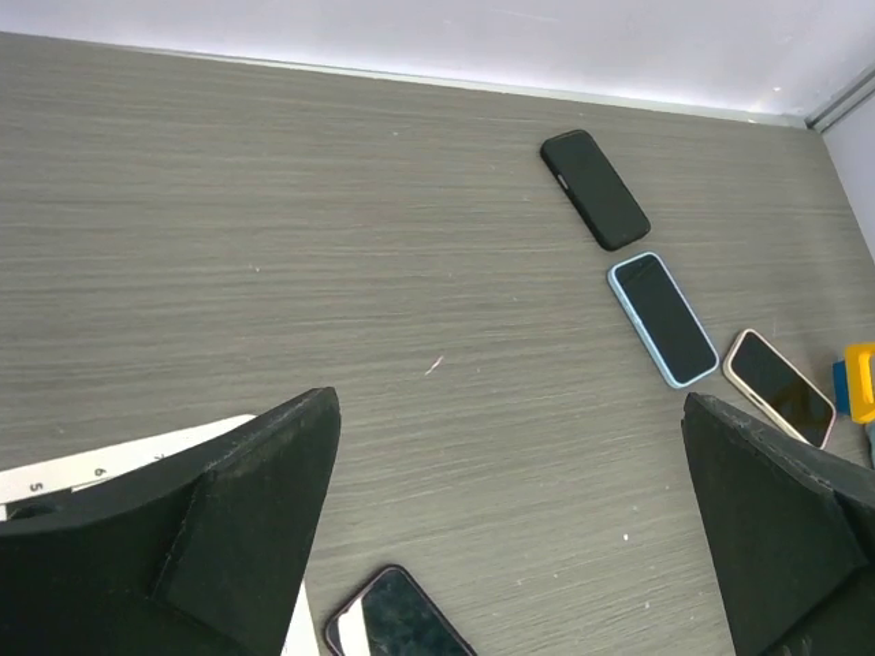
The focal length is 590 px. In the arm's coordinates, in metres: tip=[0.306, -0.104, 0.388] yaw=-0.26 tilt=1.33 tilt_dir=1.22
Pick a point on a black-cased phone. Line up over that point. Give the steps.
Black-cased phone: pixel (388, 622)
Going straight down, the gripper lands at: (342, 541)
Gap right in the picture ~ 0.040 m
Gap up in the picture ~ -0.058 m
Picture right, in the arm's axes = (cos(yaw), sin(yaw)) = (cos(-0.26), sin(-0.26)) = (0.966, -0.257)
Picture up, in the arm's axes = (-sin(yaw), cos(yaw)) = (0.257, 0.966)
Move = gap right * picture right + gap up * picture up = 0.040 * (0.966, -0.257) + (-0.058) * (0.257, 0.966) = (0.024, -0.066) m
New position = tip + move = (0.306, -0.104) + (0.024, -0.066) = (0.330, -0.170) m
Length of the move = sqrt(0.024**2 + (-0.066)**2) = 0.070 m
Lined up to begin with (within 0.02 m)? 0.070 >= 0.02, so no
